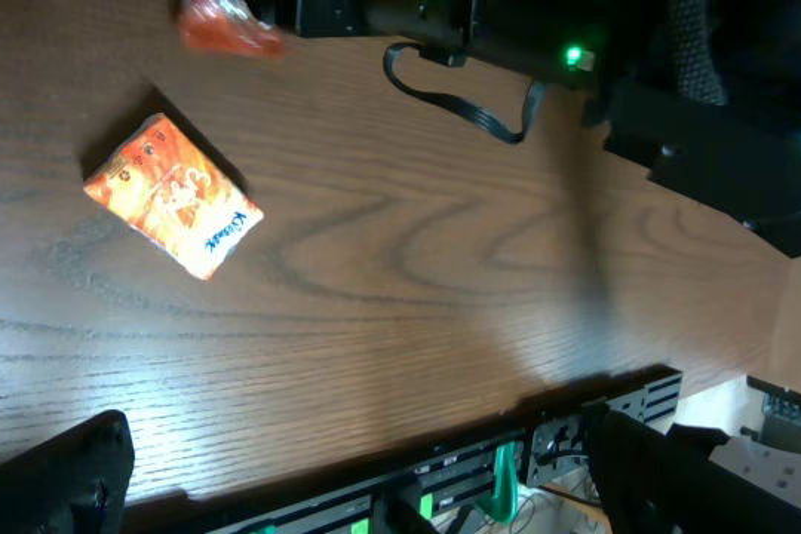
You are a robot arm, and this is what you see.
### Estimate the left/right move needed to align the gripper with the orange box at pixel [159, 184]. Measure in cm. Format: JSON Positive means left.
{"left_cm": 9.6}

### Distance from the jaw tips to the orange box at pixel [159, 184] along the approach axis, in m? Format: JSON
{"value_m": 0.155}

